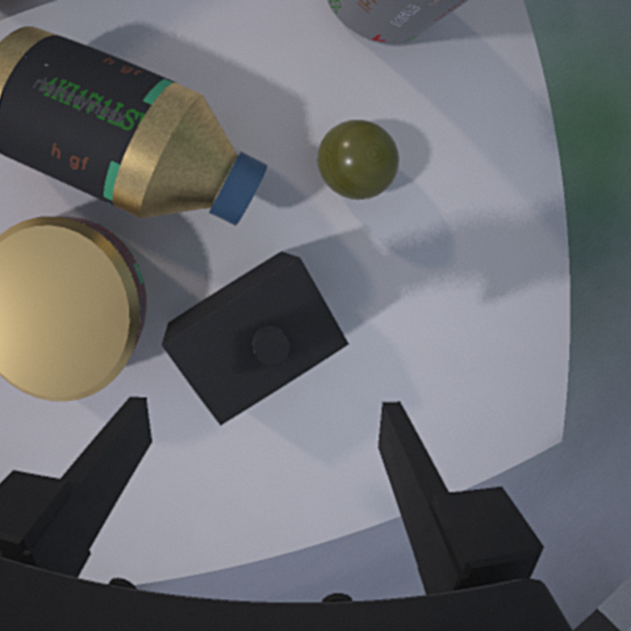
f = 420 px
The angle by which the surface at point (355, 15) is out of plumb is 0°.
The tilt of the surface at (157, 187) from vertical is 43°.
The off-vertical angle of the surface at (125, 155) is 70°.
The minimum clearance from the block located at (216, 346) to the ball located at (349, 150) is 0.037 metres.
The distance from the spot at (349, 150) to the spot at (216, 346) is 0.102 metres.
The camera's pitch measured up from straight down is 20°.
